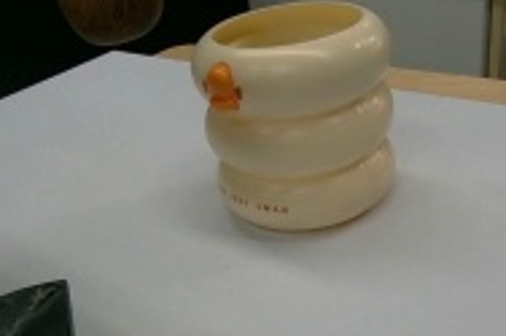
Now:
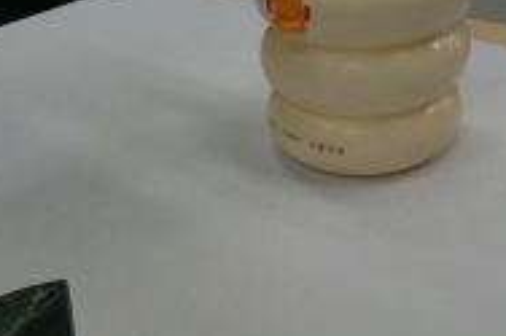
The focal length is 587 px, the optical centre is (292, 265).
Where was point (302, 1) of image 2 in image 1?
[234, 82]
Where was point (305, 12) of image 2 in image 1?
[237, 91]
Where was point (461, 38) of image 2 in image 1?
[384, 100]
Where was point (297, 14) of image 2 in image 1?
[230, 94]
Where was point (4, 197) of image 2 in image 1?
out of view
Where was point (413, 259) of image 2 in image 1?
[356, 304]
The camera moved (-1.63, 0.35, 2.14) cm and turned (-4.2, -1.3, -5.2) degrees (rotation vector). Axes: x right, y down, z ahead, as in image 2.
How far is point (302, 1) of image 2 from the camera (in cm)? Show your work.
Same point in image 1: (234, 82)
Lens distortion: small
With the camera's turn undone = (234, 82) rotated by (4.2, 1.3, 5.2) degrees = (265, 30)
Shift in x = 265 - 302 = -37 px
Pixels from centre = 265 - 292 = -27 px
Depth = (focal length · move right - pixels from centre · move ahead) / shift = (587 · (-1.63) - (-27) · 2.14) / (-37) = (-956.81 - (-57.78)) / (-37) = -899.03 / (-37) = 24.3 cm
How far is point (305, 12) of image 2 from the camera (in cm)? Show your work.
Same point in image 1: (237, 91)
Lens distortion: small
With the camera's turn undone = (237, 91) rotated by (4.2, 1.3, 5.2) degrees = (268, 40)
Shift in x = 268 - 305 = -37 px
Pixels from centre = 268 - 292 = -24 px
Depth = (focal length · move right - pixels from centre · move ahead) / shift = (587 · (-1.63) - (-24) · 2.14) / (-37) = (-956.81 - (-51.36)) / (-37) = -905.45 / (-37) = 24.5 cm
